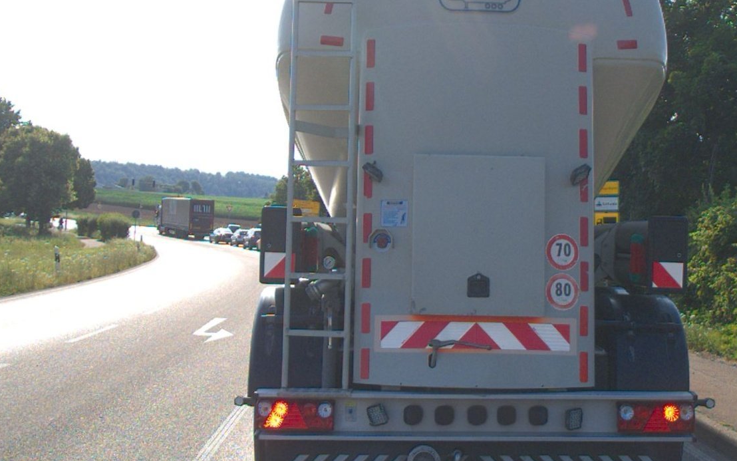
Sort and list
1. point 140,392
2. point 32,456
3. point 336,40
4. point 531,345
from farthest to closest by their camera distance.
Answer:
point 140,392 > point 32,456 > point 336,40 > point 531,345

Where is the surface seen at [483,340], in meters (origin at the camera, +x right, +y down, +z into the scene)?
(0.63, 0.57, 5.83)

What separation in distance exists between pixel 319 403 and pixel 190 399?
16.2 ft

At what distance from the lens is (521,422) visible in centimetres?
581

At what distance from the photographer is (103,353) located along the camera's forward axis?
14479mm

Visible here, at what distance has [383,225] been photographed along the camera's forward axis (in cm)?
591

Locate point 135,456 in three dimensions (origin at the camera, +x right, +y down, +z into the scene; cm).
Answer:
(-164, 152, 768)

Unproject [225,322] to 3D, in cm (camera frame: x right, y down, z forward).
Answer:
(-266, 163, 2019)

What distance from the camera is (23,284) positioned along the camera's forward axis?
94.0ft

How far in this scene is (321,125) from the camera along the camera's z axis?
6824 mm

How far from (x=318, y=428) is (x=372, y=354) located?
1.56 ft

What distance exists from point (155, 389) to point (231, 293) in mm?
19453

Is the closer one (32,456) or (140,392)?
(32,456)

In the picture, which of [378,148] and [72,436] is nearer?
[378,148]

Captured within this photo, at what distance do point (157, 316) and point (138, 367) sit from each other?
8.03 metres

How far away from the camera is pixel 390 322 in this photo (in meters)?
5.91

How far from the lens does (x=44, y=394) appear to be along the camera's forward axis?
10714 mm

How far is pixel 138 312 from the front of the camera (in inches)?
885

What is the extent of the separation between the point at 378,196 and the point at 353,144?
75 cm

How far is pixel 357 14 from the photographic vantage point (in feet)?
20.2

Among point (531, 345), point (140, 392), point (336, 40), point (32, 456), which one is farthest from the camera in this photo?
point (140, 392)

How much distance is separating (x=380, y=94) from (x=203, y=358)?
8604 millimetres

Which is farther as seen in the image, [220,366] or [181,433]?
[220,366]
